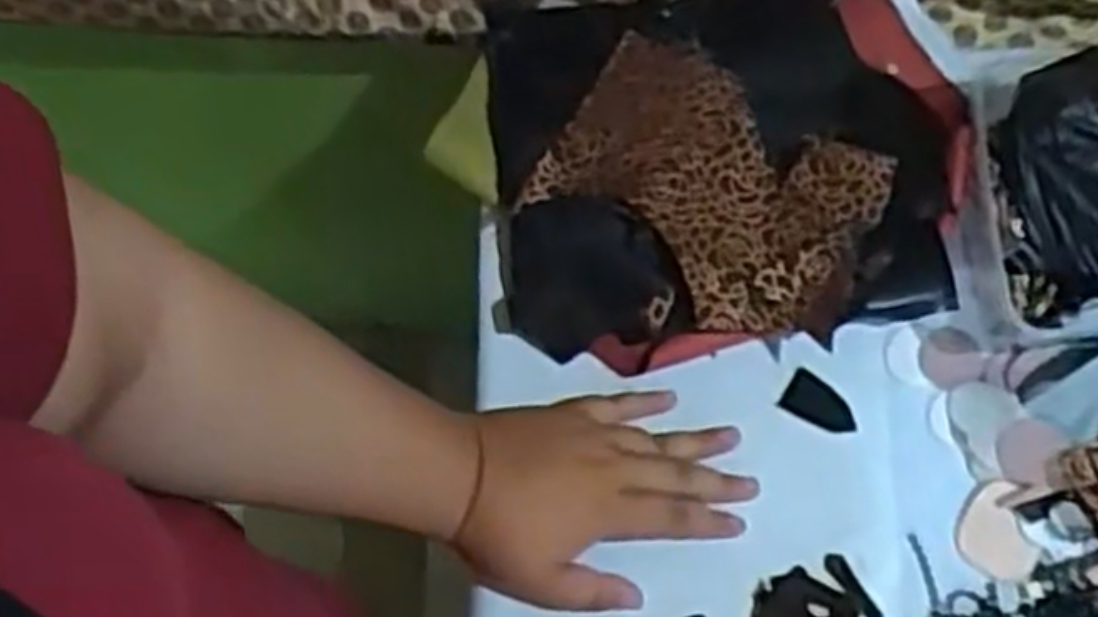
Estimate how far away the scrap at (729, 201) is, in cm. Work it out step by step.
Opposite edges: (563, 127), (852, 291)
Real size ≈ 19.0 cm
Apparent size = √((852 − 563)² + (291 − 127)²) = 332 px
Focal length ≈ 1190 px
Depth = focal length × real size ÷ apparent size = 1190 × 19.0 ÷ 332 = 68.1 cm
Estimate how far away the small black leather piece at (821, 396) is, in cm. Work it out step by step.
Opposite edges: (786, 385), (856, 429)
Real size ≈ 4.6 cm
Apparent size = √((856 − 786)² + (429 − 385)²) = 83 px
Depth = focal length × real size ÷ apparent size = 1190 × 4.6 ÷ 83 = 66.0 cm
